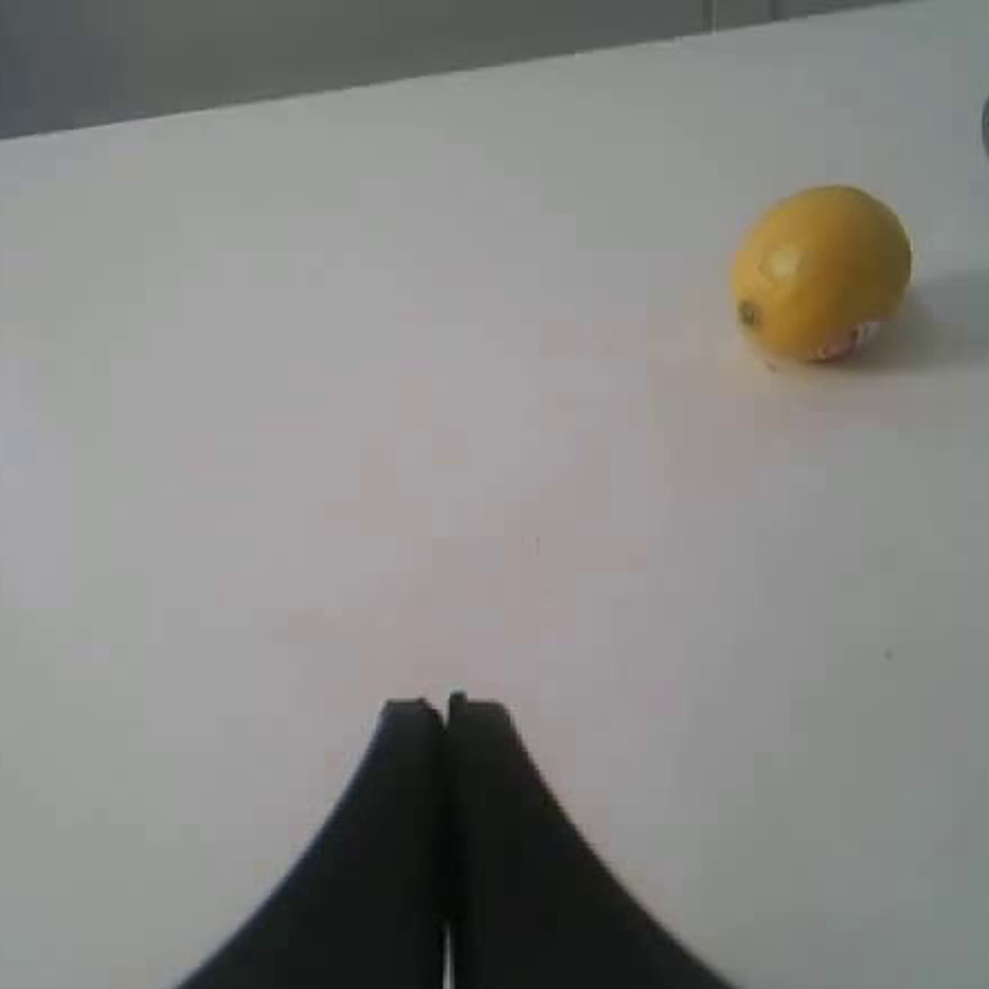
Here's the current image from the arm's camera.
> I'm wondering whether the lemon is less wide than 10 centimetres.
yep
